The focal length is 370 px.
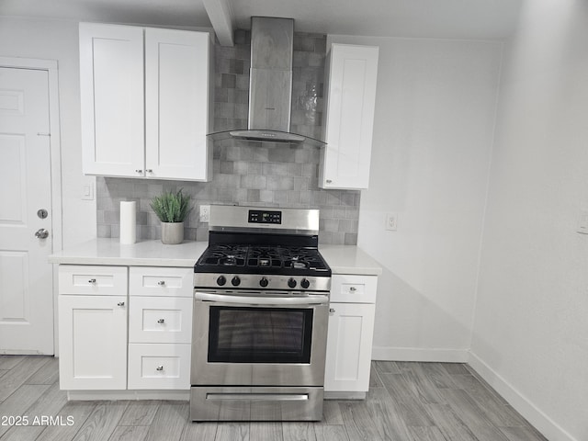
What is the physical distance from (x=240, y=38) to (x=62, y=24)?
126 centimetres

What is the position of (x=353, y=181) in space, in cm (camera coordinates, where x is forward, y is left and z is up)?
(261, -42, 27)

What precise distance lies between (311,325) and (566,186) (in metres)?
1.66

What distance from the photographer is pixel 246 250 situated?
249cm

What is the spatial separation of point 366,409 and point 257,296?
41.9 inches

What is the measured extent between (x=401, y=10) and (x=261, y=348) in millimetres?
2260

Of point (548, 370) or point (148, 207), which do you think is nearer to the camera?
point (548, 370)

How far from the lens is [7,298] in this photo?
280cm

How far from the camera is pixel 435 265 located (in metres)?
3.01

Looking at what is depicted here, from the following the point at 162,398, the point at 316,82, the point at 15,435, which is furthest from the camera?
the point at 316,82

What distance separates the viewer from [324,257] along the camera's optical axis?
2.51m

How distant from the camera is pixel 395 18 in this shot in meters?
2.48

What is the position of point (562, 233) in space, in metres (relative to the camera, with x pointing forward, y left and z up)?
(2.13, -1.54, -0.08)

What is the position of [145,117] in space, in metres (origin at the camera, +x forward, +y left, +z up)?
(2.46, 0.98, 0.69)

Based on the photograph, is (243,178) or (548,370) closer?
(548,370)

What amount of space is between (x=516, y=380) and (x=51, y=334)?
335cm

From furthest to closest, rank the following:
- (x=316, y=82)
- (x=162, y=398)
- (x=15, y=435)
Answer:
(x=316, y=82)
(x=162, y=398)
(x=15, y=435)

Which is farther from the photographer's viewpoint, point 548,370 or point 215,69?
point 215,69

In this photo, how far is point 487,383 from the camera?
9.07ft

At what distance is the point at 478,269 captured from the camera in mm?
3016

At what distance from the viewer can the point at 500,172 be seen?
2791mm

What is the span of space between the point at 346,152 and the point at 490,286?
4.97ft

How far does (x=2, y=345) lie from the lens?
281cm
